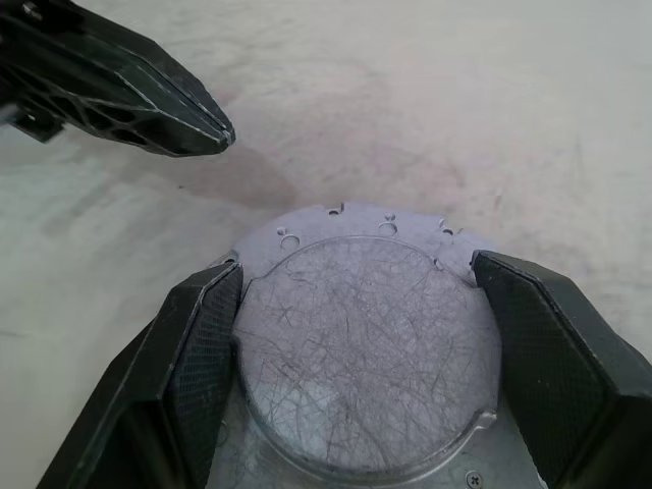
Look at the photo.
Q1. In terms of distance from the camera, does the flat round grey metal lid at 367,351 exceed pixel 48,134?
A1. no

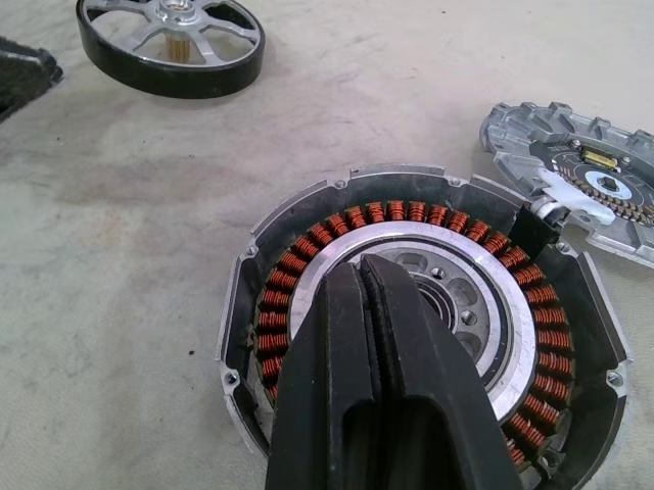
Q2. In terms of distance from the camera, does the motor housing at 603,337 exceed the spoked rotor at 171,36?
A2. no

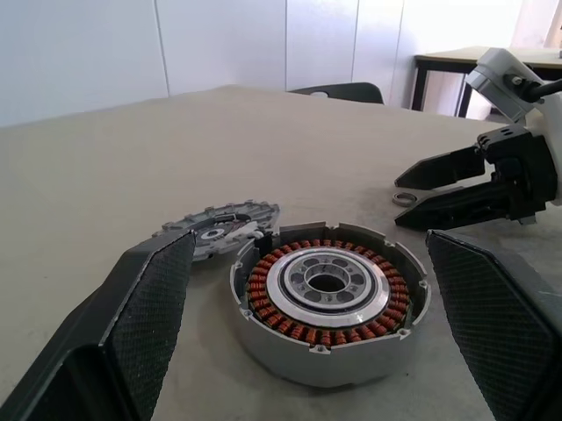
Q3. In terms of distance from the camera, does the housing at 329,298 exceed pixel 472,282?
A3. yes

